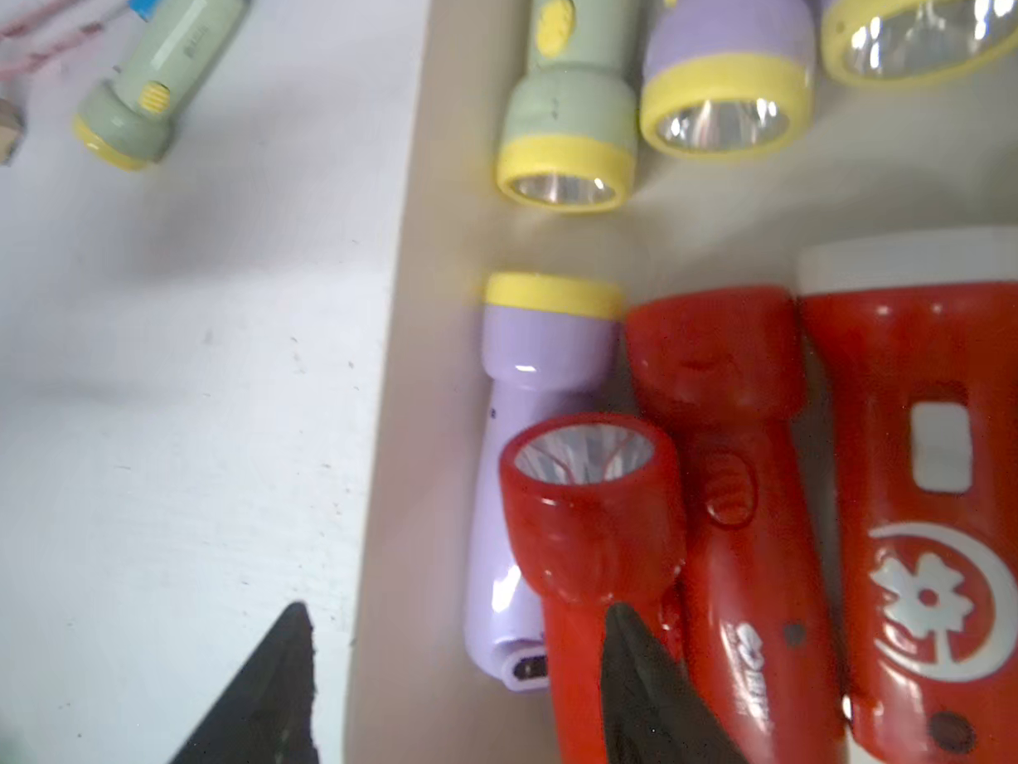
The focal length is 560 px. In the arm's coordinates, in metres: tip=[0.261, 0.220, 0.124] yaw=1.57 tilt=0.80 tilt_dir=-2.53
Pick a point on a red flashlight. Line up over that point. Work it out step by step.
Red flashlight: at (591, 493)
Spot straight below the gripper: (560, 568)
Error right in the image ≈ 0.009 m
Error up in the image ≈ 0.018 m
Image right, in the arm's axes = (cos(yaw), sin(yaw)) = (cos(1.57), sin(1.57)) = (0.001, 1.000)
Image up, in the arm's axes = (-sin(yaw), cos(yaw)) = (-1.000, 0.001)
Move = error right × image right + error up × image up = 0.009 × (0.001, 1.000) + 0.018 × (-1.000, 0.001) = (-0.018, 0.009) m
Target = tip + move = (0.261, 0.220) + (-0.018, 0.009) = (0.243, 0.229) m
Length of the move = √((-0.018)² + 0.009²) = 0.02012 m
Lined up before moving (within 0.02 m)? 0.02012 ≥ 0.02, so no
